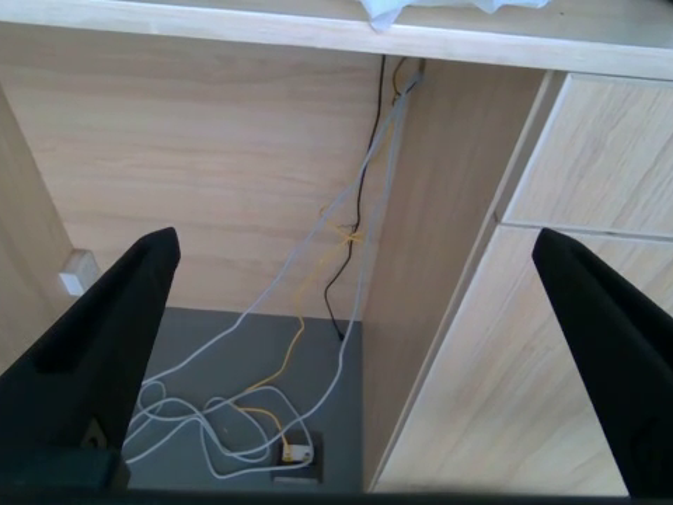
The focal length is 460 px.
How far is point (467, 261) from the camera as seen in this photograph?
0.448 m

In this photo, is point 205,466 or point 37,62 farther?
point 205,466

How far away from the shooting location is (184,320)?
1.235m

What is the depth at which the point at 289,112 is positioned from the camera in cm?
85.7

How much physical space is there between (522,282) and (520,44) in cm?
21.8

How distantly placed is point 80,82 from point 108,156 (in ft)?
0.501

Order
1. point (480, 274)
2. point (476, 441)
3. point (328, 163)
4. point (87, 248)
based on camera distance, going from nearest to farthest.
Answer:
point (480, 274) → point (476, 441) → point (328, 163) → point (87, 248)

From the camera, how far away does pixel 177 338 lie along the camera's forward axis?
119.7 centimetres

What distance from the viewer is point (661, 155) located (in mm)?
326

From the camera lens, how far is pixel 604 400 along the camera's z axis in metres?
0.100

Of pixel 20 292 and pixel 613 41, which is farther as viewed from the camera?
pixel 20 292

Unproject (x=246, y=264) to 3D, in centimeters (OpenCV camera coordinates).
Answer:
(-21.9, 3.0, 114.0)

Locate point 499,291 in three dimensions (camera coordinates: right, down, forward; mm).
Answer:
(149, 36, 434)

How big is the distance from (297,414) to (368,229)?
0.457 m

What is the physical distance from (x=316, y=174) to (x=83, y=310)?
0.870 meters

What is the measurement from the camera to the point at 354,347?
120.3cm

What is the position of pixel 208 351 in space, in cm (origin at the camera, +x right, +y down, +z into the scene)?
(-32.2, 25.0, 117.9)

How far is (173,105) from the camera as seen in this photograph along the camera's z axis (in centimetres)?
85.8

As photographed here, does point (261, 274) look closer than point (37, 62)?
No

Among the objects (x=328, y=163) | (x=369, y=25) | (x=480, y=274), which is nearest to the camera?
(x=369, y=25)

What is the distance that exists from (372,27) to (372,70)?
55.2cm

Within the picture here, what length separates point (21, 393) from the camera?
7.6 cm

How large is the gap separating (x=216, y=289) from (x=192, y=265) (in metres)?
0.095
